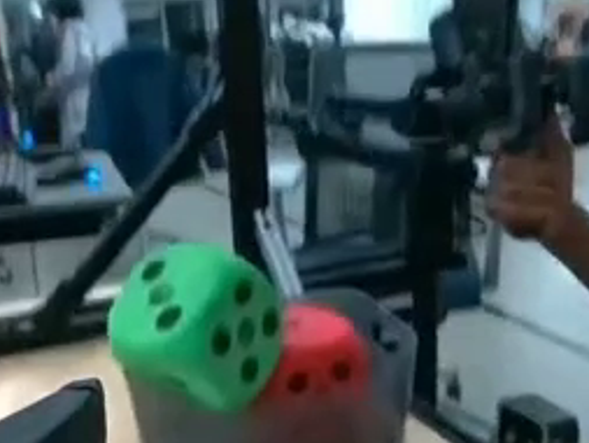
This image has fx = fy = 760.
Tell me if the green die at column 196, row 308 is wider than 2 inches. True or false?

True

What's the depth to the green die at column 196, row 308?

42.8 centimeters

